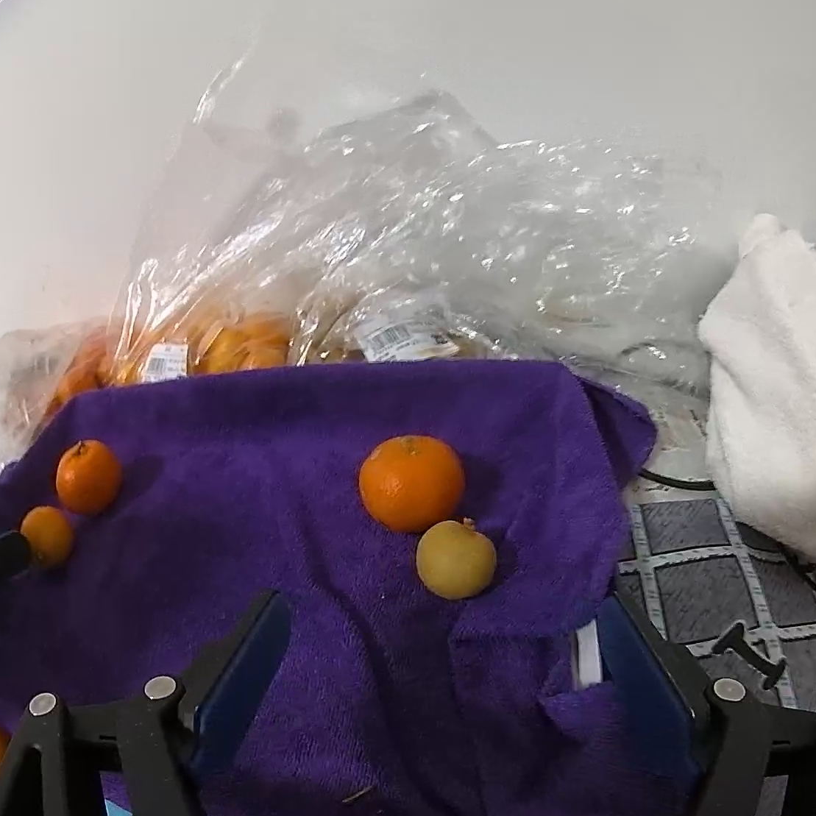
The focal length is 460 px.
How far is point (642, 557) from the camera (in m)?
0.166
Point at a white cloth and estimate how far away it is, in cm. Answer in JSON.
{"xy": [813, 453], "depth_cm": 13.2}
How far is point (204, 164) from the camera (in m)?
0.249
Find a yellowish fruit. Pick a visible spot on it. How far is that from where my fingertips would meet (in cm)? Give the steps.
Where the fingertips would meet: pixel (449, 599), depth: about 12.9 cm
Yellowish fruit: pixel (454, 556), depth: about 14.9 cm
Ahead = object depth - fingertip depth = 14.9 - 12.9 = 2.0 cm
Right of the fingertips: about 0.2 cm
Down from the fingertips: about -0.9 cm
Total distance = sqrt(ahead^2 + right^2 + down^2) = sqrt(2.0^2 + 0.2^2 + (-0.9)^2) = 2.2 cm
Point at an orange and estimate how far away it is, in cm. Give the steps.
Location: (413, 480)
Opposite edges: (358, 484), (464, 484)
Apparent span = 464 - 358 = 106 px
Actual span: about 4.2 cm
Distance = focal length * actual span / apparent span = 460 * 4.2 / 106 = 18.2 cm
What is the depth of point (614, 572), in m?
0.129
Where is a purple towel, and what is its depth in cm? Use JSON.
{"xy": [511, 805], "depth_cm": 9.9}
